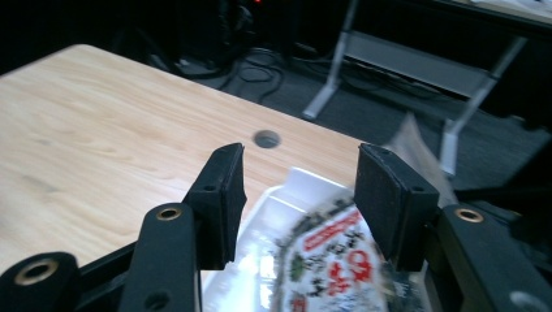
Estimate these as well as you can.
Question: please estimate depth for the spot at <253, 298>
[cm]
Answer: roughly 32.3 centimetres

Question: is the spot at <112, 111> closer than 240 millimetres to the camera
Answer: no

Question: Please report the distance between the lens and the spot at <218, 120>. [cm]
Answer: roughly 53.4 centimetres

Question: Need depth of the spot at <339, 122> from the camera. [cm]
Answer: roughly 153.9 centimetres

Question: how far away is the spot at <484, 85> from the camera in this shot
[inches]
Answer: roughly 52.2 inches

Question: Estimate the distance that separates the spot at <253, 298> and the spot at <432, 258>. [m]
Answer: roughly 0.295 metres

